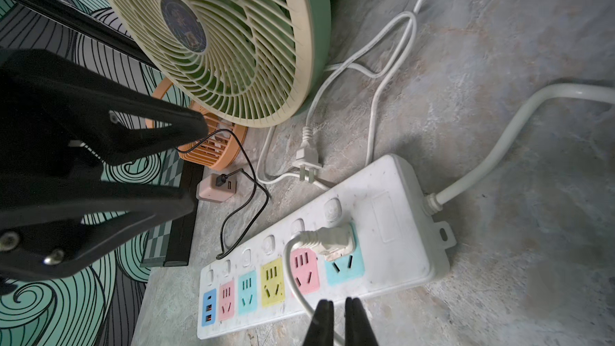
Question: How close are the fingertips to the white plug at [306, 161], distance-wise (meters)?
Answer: 0.171

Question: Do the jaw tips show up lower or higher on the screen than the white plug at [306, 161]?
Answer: lower

